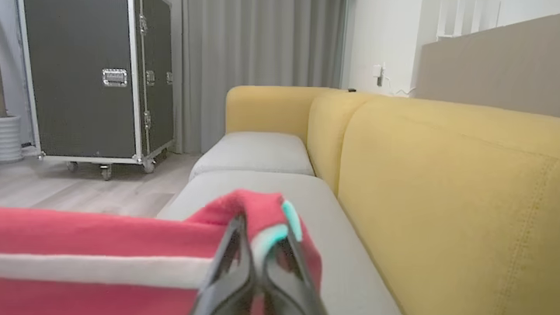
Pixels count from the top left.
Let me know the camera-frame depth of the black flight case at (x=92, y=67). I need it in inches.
Its depth is about 93.5 in.
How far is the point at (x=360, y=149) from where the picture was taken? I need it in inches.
The point at (x=360, y=149) sits about 49.8 in away.
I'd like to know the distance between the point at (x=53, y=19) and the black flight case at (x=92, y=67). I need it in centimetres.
It's about 34.3 cm.
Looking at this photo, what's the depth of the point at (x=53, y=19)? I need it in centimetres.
It's about 230.5 cm away.
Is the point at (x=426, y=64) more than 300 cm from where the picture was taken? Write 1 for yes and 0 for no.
0
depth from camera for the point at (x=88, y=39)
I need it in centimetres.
234.1 cm.
